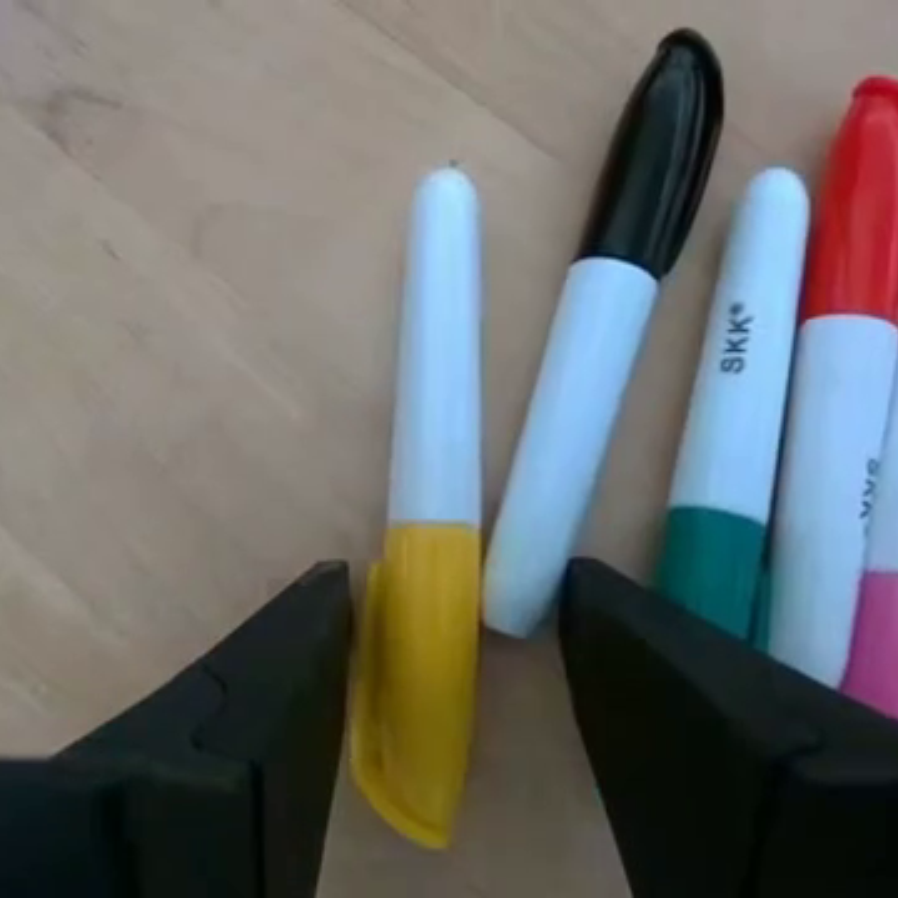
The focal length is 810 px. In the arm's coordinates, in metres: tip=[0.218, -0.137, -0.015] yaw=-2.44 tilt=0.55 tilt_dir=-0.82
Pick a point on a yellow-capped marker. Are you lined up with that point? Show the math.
Yellow-capped marker: pixel (417, 562)
Where the gripper would land: (449, 592)
Offset right in the picture ~ -0.005 m
Offset up in the picture ~ 0.004 m
Picture right, in the arm's axes = (cos(yaw), sin(yaw)) = (cos(-2.44), sin(-2.44)) = (-0.764, -0.645)
Picture up, in the arm's axes = (-sin(yaw), cos(yaw)) = (0.645, -0.764)
Move = offset right * picture right + offset up * picture up = -0.005 * (-0.764, -0.645) + 0.004 * (0.645, -0.764) = (0.006, 0.000) m
New position = tip + move = (0.218, -0.137) + (0.006, 0.000) = (0.224, -0.137) m
Distance to move = sqrt(0.006**2 + 0.000**2) = 0.006 m
Lined up (within 0.02 m)? 0.006 < 0.02, so yes
